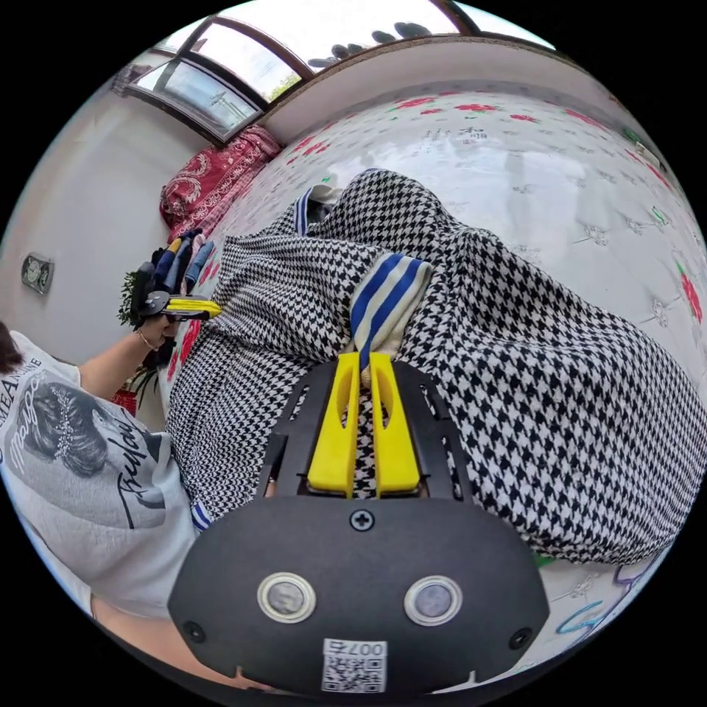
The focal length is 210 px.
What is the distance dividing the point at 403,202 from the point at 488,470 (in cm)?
23.7

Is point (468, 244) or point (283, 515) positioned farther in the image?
point (468, 244)

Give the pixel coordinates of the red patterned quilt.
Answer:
(214, 176)

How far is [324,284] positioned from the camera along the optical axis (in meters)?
0.19

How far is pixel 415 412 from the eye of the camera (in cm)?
8.2

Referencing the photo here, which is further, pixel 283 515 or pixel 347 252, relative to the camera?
pixel 347 252

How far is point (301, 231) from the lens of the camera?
11.37 inches

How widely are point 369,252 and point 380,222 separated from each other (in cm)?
5.3

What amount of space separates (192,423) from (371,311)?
14.30 inches

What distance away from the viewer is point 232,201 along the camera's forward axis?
1.06m

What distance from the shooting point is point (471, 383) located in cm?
11.8

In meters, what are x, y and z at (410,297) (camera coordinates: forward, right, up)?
(0.157, 0.043, 0.050)

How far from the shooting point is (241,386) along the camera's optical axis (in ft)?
0.76

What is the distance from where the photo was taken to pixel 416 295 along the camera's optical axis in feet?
0.52

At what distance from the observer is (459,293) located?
14.3 centimetres

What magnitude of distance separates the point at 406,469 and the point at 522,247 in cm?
21.7

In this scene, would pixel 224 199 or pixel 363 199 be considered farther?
pixel 224 199

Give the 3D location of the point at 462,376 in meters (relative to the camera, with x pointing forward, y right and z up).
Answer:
(0.122, 0.067, -0.009)
